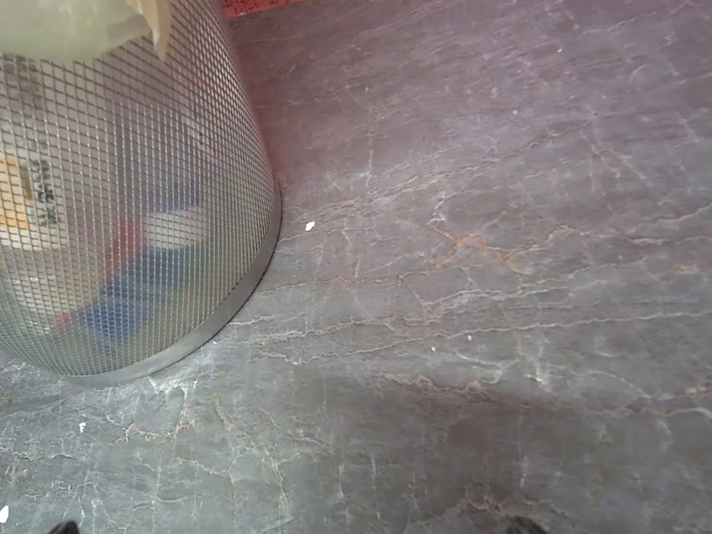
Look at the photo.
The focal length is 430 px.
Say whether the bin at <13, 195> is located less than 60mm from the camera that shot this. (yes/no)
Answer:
No
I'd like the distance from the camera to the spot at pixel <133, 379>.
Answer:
Roughly 235mm from the viewpoint.
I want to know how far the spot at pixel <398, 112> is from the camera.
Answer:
Roughly 329mm.
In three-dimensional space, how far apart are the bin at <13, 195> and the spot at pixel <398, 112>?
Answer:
~256mm
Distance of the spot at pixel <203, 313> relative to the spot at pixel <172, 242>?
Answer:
roughly 50mm
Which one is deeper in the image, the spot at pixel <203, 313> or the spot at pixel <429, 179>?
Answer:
Farther: the spot at pixel <429, 179>
